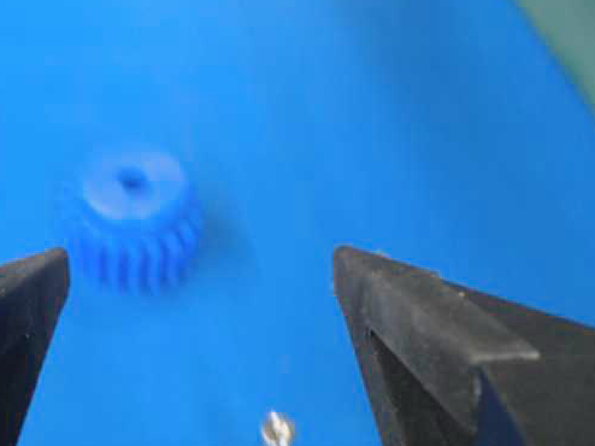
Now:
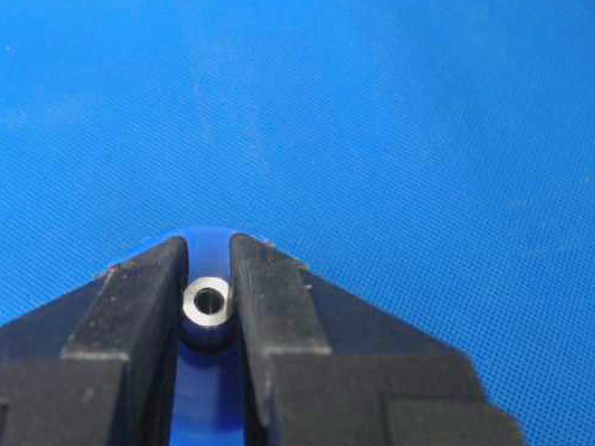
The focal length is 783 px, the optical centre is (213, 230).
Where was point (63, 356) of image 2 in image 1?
on the gripper
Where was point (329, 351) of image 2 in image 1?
on the gripper
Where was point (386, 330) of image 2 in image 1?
on the gripper
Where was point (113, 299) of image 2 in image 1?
on the gripper
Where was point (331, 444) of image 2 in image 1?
on the gripper
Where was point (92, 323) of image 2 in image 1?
on the gripper
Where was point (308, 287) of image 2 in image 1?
on the gripper
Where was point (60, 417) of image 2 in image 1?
on the gripper
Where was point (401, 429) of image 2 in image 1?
on the gripper
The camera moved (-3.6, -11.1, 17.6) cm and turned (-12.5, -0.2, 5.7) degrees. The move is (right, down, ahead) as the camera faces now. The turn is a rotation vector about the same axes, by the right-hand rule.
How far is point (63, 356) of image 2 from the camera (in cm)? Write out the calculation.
Match in image 1: it moves with the camera, so can't triangulate
Depth ≈ 9.9 cm
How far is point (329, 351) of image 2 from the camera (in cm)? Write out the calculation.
Match in image 1: it moves with the camera, so can't triangulate
Depth ≈ 9.9 cm
